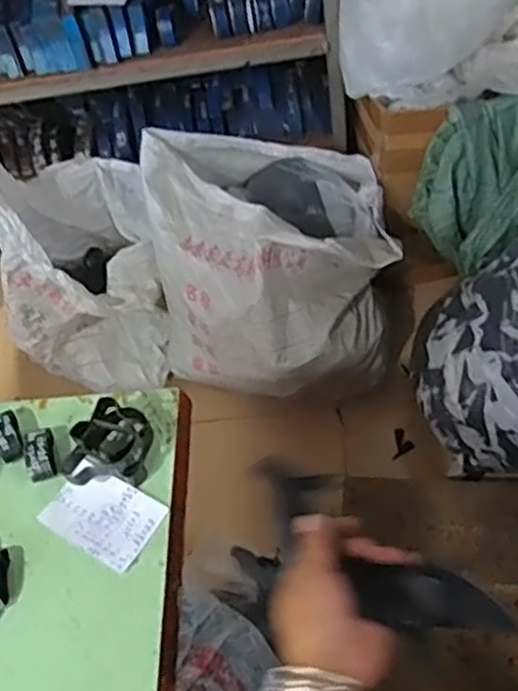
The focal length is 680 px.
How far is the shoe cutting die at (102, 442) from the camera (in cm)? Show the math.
Opposite edges: (69, 434), (153, 434)
True span ≈ 11.6 cm
Span in pixels = 153 − 69 = 84 px
Distance = focal length × true span ÷ span in pixels = 680 × 11.6 ÷ 84 = 93.9 cm
